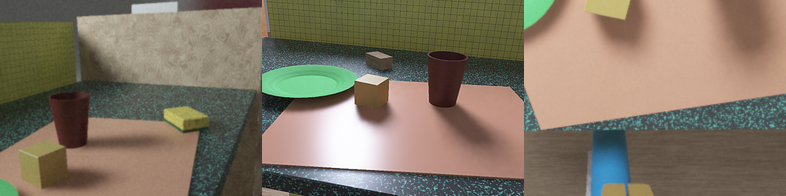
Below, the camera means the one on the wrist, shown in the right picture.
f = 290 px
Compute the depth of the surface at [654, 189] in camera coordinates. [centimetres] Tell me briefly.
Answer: The camera is separated from the surface at [654, 189] by 195.5 centimetres.
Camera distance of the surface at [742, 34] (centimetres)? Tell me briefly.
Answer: Measured from the camera, the surface at [742, 34] is 41.4 centimetres away.
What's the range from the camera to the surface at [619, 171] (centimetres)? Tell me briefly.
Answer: The surface at [619, 171] is at a depth of 64.9 centimetres.
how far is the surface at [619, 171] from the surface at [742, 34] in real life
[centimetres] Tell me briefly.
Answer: Going straight from the surface at [742, 34] to the surface at [619, 171] covers 38.9 centimetres.
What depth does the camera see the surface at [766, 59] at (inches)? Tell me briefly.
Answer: From the lens, the surface at [766, 59] is about 17.5 inches away.
